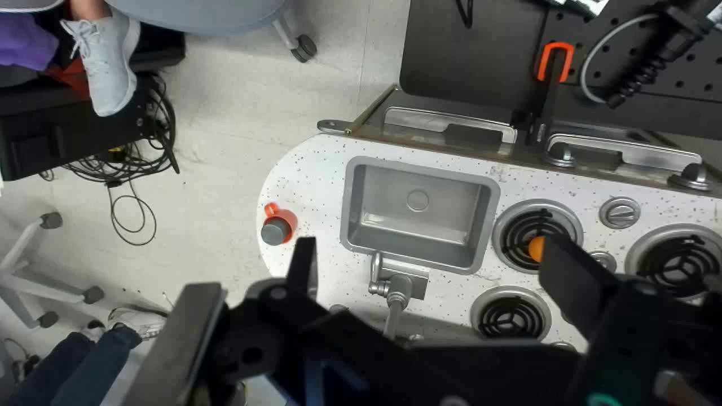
Query: Checking: how far is the spot at x=190, y=199 from my camera right now in cm? Digits only.
Result: 149
Query: Which is the more faraway one, the spot at x=259, y=268 or the spot at x=42, y=332?
Result: spot at x=42, y=332
Query: What distance separates the spot at x=102, y=230 from the spot at x=133, y=215 in cm? Digits only.
Result: 19
Query: How far is the spot at x=190, y=199 from the spot at x=117, y=202 in cm? Digits only.
Result: 33
